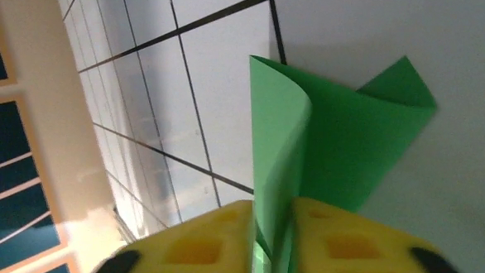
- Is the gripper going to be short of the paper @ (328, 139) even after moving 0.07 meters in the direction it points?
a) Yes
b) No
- b
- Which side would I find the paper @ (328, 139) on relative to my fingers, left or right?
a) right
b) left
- a
